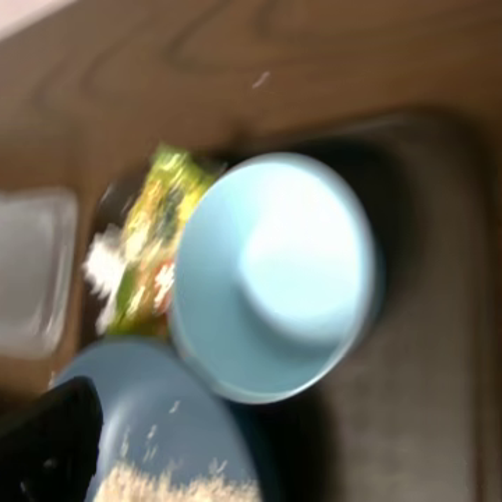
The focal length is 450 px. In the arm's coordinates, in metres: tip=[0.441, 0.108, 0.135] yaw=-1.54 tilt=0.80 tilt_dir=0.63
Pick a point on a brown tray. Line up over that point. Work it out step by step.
Brown tray: at (392, 434)
Where the gripper would land: (465, 374)
Gap right in the image ≈ -0.038 m
Gap up in the image ≈ -0.030 m
Image right, in the arm's axes = (cos(yaw), sin(yaw)) = (cos(-1.54), sin(-1.54)) = (0.031, -1.000)
Image up, in the arm's axes = (-sin(yaw), cos(yaw)) = (1.000, 0.031)
Move = gap right * image right + gap up * image up = -0.038 * (0.031, -1.000) + (-0.030) * (1.000, 0.031) = (-0.031, 0.037) m
New position = tip + move = (0.441, 0.108) + (-0.031, 0.037) = (0.410, 0.145) m
Distance to move = sqrt((-0.031)^2 + 0.037^2) = 0.048 m
Lined up before the move (within 0.02 m)? 0.048 >= 0.02, so no
